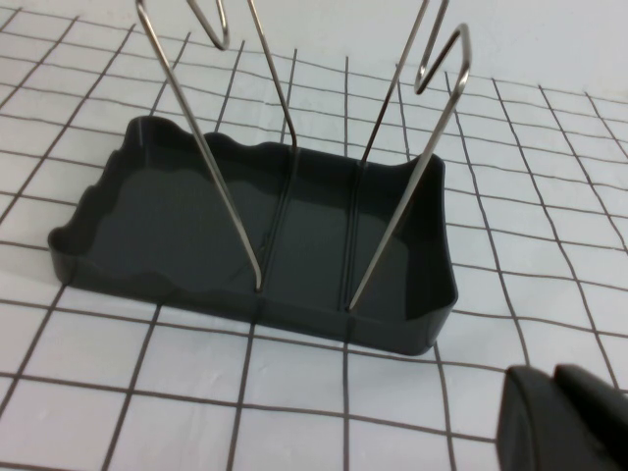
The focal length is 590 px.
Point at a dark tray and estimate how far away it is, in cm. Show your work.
Pixel: (148, 236)
Endpoints: (77, 207), (449, 259)
Size in pixels = √((449 - 77)² + (259 - 207)²) = 376 px
Physical size ≈ 21.9 cm
Distance from the camera = focal length · physical size / size in pixels = 590 · 21.9 / 376 = 34.4 cm
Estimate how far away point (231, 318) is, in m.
0.321
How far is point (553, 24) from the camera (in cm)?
57.2
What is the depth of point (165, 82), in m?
0.490
